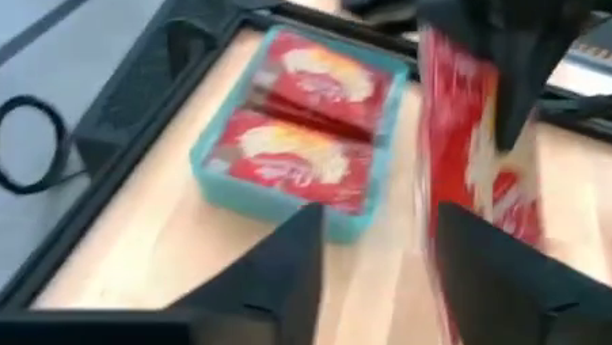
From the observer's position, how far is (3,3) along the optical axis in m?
1.934

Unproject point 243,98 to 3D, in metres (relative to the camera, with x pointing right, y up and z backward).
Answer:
(-0.065, 0.079, -0.473)

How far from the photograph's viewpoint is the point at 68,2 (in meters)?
2.003

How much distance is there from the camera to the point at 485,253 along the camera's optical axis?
3.00 inches

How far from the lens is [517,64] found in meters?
0.187

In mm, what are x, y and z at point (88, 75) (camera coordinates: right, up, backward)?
(-832, 376, -1747)

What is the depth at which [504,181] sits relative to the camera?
0.688ft

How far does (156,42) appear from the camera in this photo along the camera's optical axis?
1031mm

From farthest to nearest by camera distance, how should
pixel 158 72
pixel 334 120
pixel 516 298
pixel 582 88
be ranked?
pixel 158 72
pixel 582 88
pixel 334 120
pixel 516 298

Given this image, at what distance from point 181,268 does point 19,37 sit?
186.0 cm

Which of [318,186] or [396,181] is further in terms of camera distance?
[396,181]

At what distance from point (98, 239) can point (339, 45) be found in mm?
344

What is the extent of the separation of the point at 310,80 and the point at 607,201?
41.3 cm

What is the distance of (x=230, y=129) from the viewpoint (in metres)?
0.443

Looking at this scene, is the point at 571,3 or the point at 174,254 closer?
the point at 571,3

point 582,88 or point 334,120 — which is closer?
point 334,120

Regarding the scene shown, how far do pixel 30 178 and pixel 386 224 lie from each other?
4.349 feet

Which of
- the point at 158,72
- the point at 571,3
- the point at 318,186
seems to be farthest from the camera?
the point at 158,72

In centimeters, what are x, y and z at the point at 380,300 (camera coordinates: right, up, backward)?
(7.3, -12.4, -42.7)

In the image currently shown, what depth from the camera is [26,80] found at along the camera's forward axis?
66.75 inches

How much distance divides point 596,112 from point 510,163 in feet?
1.593

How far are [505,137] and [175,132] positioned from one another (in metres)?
0.405

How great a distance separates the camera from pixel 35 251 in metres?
0.400
